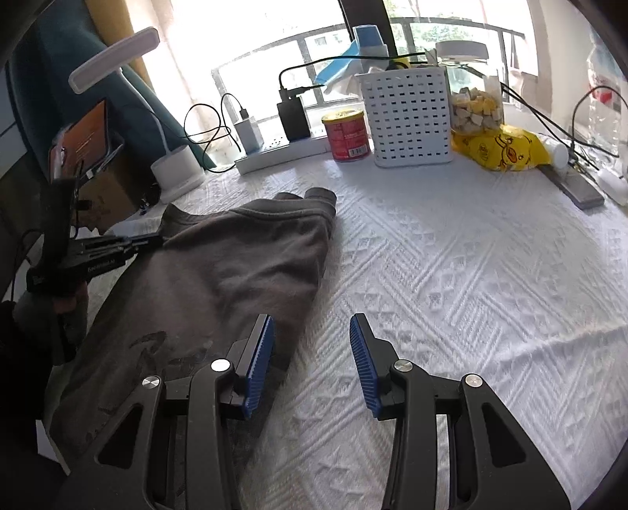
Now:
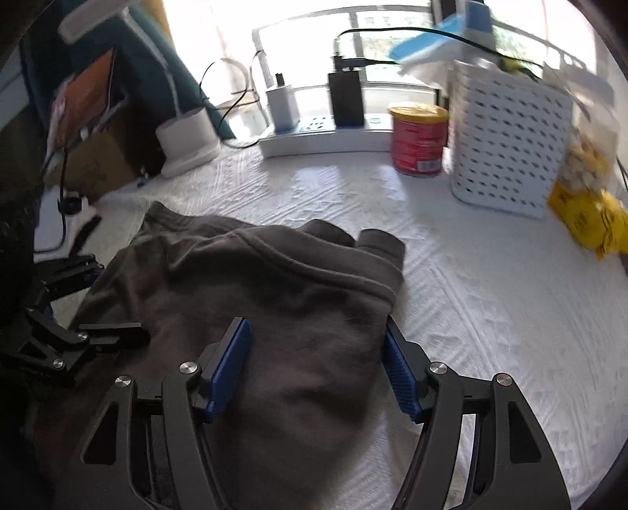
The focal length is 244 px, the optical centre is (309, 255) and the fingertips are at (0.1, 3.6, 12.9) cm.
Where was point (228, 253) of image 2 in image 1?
[226, 219]
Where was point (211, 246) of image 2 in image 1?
[215, 219]
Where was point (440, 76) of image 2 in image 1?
[352, 87]
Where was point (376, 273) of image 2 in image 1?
[317, 206]
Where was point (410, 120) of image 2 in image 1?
[335, 122]
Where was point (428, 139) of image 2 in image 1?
[351, 133]
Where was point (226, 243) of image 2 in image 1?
[224, 216]
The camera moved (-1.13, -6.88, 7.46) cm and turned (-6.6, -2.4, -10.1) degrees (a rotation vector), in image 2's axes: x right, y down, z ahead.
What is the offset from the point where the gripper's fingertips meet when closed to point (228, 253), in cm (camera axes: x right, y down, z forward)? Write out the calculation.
Same point in image 1: (226, 219)
Lens distortion: small
Corrected for the turn = (226, 219) rotated by (6.6, 2.4, 10.1) degrees = (245, 177)
Disparity in y = 177 - 253 = -76 px
Pixels from centre = 177 - 255 = -78 px
Depth = (focal length * move down - pixels from centre * move ahead) / disparity = (244 * (-6.88) - (-78) * 7.46) / (-76) = (-1678.72 - (-581.88)) / (-76) = -1096.84 / (-76) = 14.4 cm
Right of the camera ~ -5.1 cm
Down from the camera ~ -0.1 cm
From the fingertips = (right, down, depth) - fingertips = (-5.1, -0.1, 14.4) - (0.1, 3.6, 12.9) = (-5.2, -3.7, 1.5) cm
Between the fingers? no
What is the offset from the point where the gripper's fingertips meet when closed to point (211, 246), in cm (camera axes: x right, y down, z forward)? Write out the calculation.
Same point in image 1: (215, 219)
Lens distortion: small
Corrected for the turn = (215, 219) rotated by (6.6, 2.4, 10.1) degrees = (234, 175)
Disparity in y = 175 - 246 = -71 px
Pixels from centre = 175 - 255 = -80 px
Depth = (focal length * move down - pixels from centre * move ahead) / disparity = (244 * (-6.88) - (-80) * 7.46) / (-71) = (-1678.72 - (-596.8)) / (-71) = -1081.92 / (-71) = 15.2 cm
Right of the camera ~ -6.5 cm
Down from the camera ~ -0.5 cm
From the fingertips = (right, down, depth) - fingertips = (-6.5, -0.5, 15.2) - (0.1, 3.6, 12.9) = (-6.6, -4.1, 2.3) cm
Between the fingers? no
